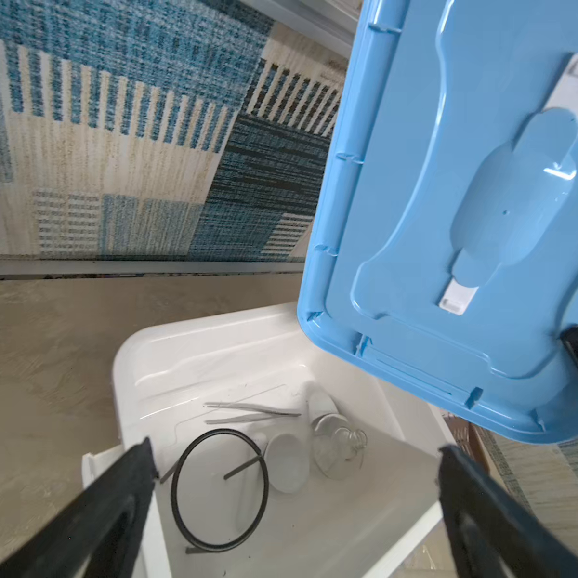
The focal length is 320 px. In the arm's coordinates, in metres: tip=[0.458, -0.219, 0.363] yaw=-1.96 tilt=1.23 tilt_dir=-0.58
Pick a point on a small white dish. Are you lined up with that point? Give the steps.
Small white dish: pixel (286, 450)
Where the gripper would land if lowered straight down: (128, 550)
Gap right in the image: about 0.160 m
Gap up in the image: about 0.097 m
Image right, in the arm's axes = (cos(yaw), sin(yaw)) = (cos(-1.96), sin(-1.96)) = (-0.379, -0.925)
Image up, in the arm's axes = (-sin(yaw), cos(yaw)) = (0.925, -0.379)
Move = gap right * image right + gap up * image up = 0.160 * (-0.379, -0.925) + 0.097 * (0.925, -0.379) = (0.029, -0.185) m
New position = tip + move = (0.458, -0.219) + (0.029, -0.185) = (0.487, -0.404) m
Distance to move = sqrt(0.029^2 + (-0.185)^2) = 0.187 m
Lined up (within 0.02 m)? 0.187 >= 0.02, so no
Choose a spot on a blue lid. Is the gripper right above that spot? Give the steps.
Blue lid: pixel (514, 205)
Where the gripper would land if lowered straight down: (128, 550)
Gap right in the image: about 0.136 m
Gap up in the image: about 0.142 m
Image right, in the arm's axes = (cos(yaw), sin(yaw)) = (cos(-1.96), sin(-1.96)) = (-0.379, -0.925)
Image up, in the arm's axes = (-sin(yaw), cos(yaw)) = (0.925, -0.379)
Move = gap right * image right + gap up * image up = 0.136 * (-0.379, -0.925) + 0.142 * (0.925, -0.379) = (0.080, -0.180) m
New position = tip + move = (0.458, -0.219) + (0.080, -0.180) = (0.538, -0.399) m
Distance to move = sqrt(0.080^2 + (-0.180)^2) = 0.197 m
Lined up (within 0.02 m)? 0.197 >= 0.02, so no
